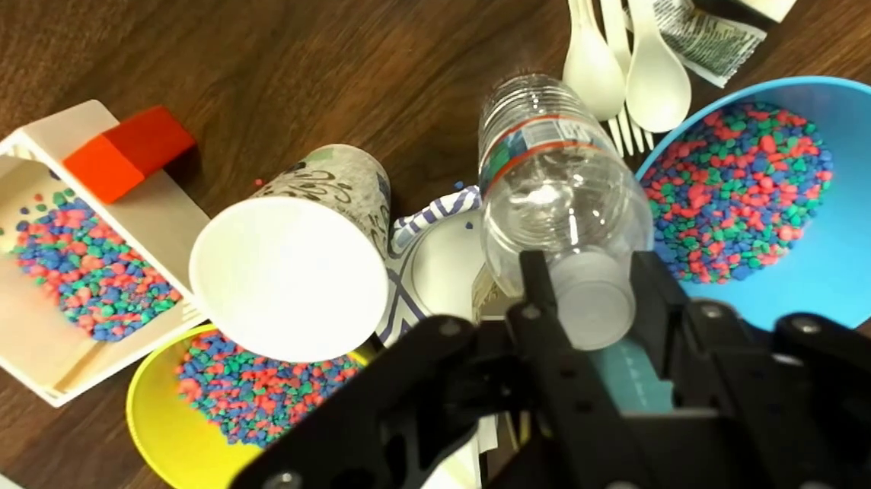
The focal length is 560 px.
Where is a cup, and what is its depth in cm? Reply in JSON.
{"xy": [289, 282], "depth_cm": 25.6}
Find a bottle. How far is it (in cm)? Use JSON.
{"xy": [566, 206], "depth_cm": 18.6}
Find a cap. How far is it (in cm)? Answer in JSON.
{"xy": [590, 278], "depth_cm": 16.1}
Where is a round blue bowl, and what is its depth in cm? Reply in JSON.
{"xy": [847, 265], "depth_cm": 35.4}
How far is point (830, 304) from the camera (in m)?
0.356
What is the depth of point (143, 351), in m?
0.334
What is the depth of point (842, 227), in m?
0.358
